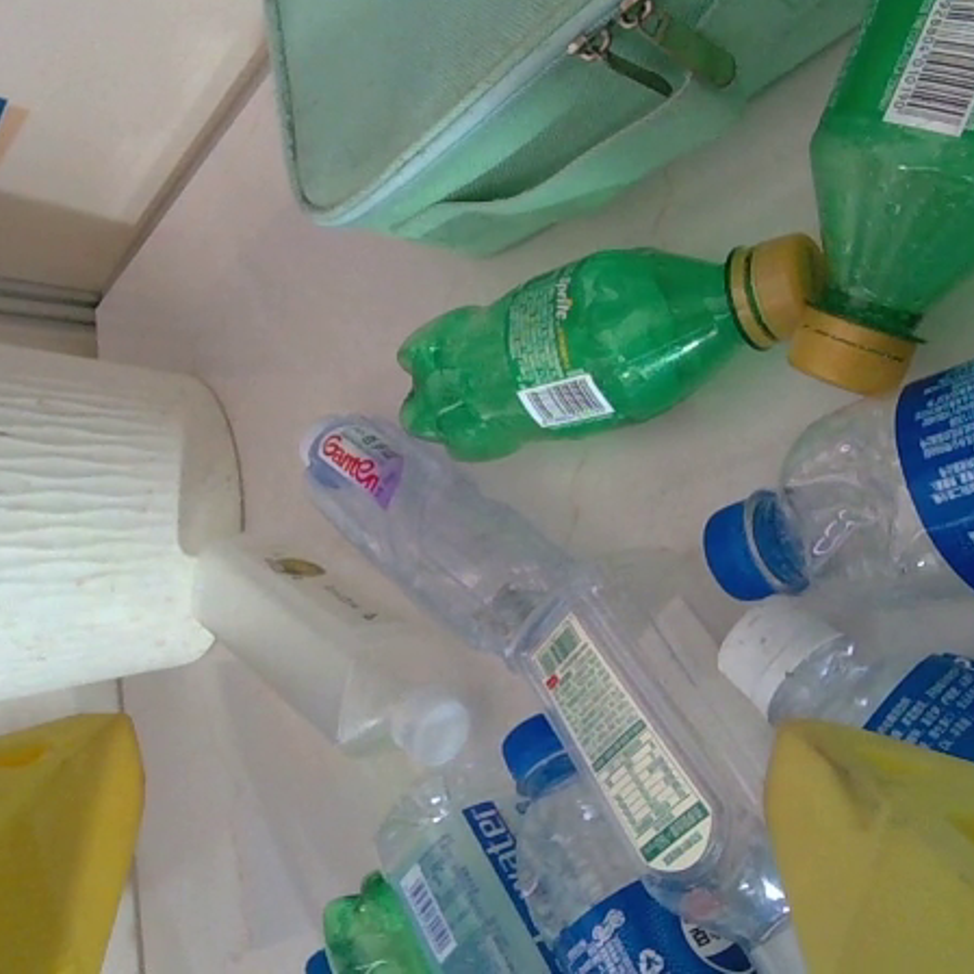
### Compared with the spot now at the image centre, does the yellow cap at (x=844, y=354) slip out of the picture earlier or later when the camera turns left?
earlier

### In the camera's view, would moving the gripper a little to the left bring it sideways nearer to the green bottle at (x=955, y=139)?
no

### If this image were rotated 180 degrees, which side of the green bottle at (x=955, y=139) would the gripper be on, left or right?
right

